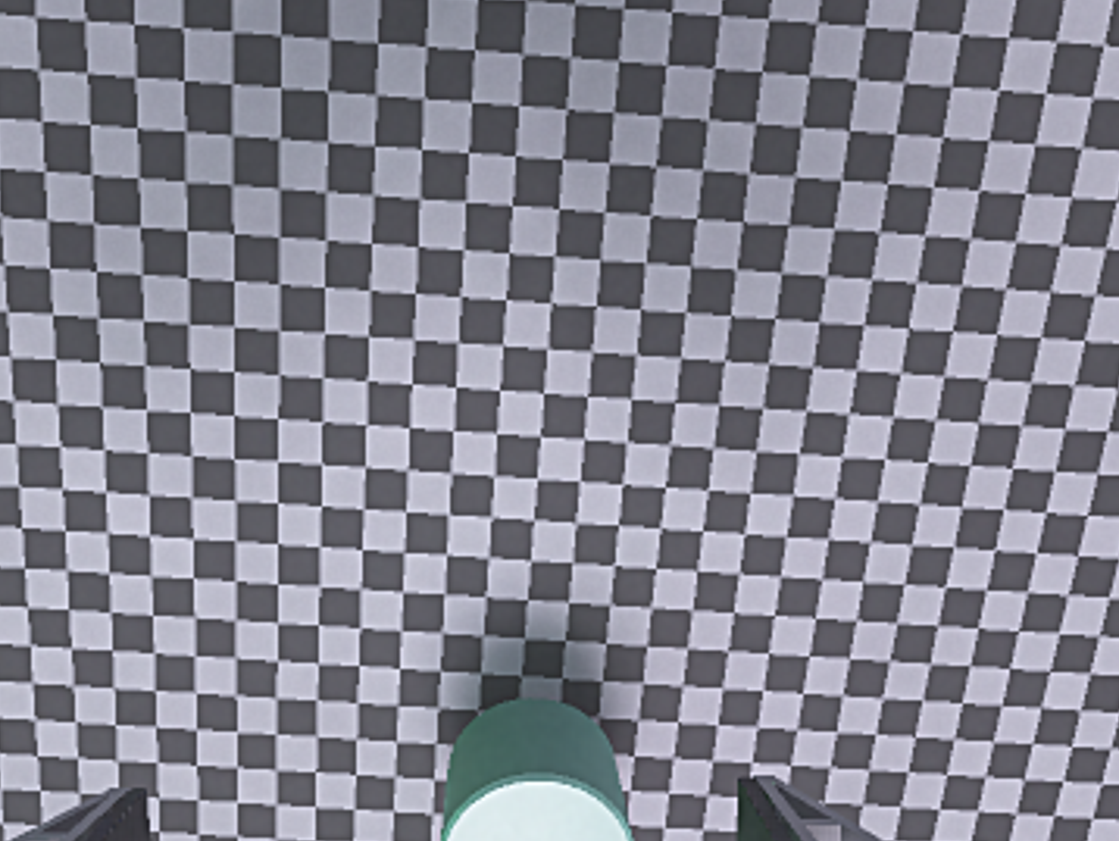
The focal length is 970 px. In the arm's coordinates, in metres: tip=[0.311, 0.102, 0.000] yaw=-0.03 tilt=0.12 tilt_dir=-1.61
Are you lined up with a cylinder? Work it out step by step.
Cylinder: at (536, 823)
Spot straight below the gripper: (463, 636)
Gap right in the image ≈ 0.015 m
Gap up in the image ≈ -0.025 m
Image right, in the arm's axes = (cos(yaw), sin(yaw)) = (cos(-0.03), sin(-0.03)) = (1.000, -0.030)
Image up, in the arm's axes = (-sin(yaw), cos(yaw)) = (0.030, 1.000)
Move = gap right × image right + gap up × image up = 0.015 × (1.000, -0.030) + (-0.025) × (0.030, 1.000) = (0.014, -0.025) m
Goal = tip + move = (0.311, 0.102) + (0.014, -0.025) = (0.325, 0.077) m
Length of the move = √(0.014² + (-0.025)²) = 0.029 m
Lined up (within 0.02 m)? 0.029 ≥ 0.02, so no
